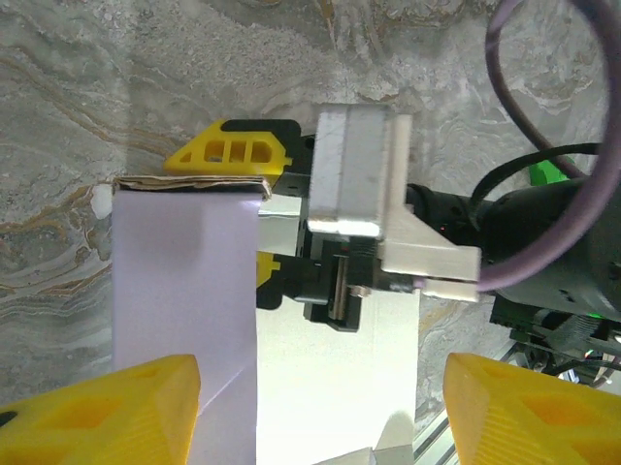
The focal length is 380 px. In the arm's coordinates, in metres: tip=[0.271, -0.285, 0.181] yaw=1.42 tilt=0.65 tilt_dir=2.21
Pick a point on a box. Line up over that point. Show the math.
Box: pixel (335, 391)
Spot straight below the gripper: (252, 328)
Offset right in the picture ≈ 0.102 m
Offset up in the picture ≈ -0.087 m
Picture right, in the arm's axes = (cos(yaw), sin(yaw)) = (cos(1.42), sin(1.42)) = (0.150, 0.989)
Picture up, in the arm's axes = (-sin(yaw), cos(yaw)) = (-0.989, 0.150)
Move = offset right × picture right + offset up × picture up = 0.102 × (0.150, 0.989) + (-0.087) × (-0.989, 0.150) = (0.101, 0.088) m
Target = tip + move = (0.271, -0.285) + (0.101, 0.088) = (0.372, -0.197) m
Distance to move = √(0.101² + 0.088²) = 0.134 m
Lined up before moving (within 0.02 m)? 0.134 ≥ 0.02, so no
